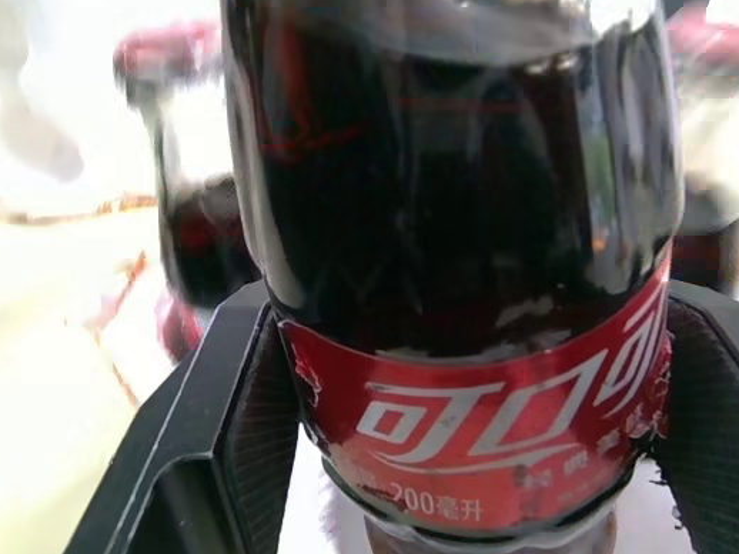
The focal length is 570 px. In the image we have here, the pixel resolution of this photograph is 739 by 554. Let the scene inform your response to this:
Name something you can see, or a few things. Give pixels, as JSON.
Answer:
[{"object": "held cola bottle", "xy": [452, 243]}]

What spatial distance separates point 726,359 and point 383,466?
42 millimetres

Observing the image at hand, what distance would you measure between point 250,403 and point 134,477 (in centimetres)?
1.4

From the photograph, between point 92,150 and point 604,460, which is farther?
point 92,150

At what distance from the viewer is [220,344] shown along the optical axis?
71 mm

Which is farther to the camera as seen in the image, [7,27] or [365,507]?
[7,27]

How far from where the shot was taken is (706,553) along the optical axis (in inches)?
2.67

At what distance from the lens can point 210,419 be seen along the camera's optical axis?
2.42 inches

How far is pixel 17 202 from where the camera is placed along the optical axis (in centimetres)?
37.0

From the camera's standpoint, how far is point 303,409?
0.247 feet

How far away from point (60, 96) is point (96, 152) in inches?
1.51

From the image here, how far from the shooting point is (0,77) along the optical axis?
32.8cm

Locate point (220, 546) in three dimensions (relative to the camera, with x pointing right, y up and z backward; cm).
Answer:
(-1.6, -2.9, -6.2)

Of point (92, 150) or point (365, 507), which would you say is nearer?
point (365, 507)

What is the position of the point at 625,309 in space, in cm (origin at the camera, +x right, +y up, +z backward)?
(2.7, -0.3, -5.8)

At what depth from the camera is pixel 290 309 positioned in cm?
6.4

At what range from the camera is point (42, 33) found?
0.317 meters
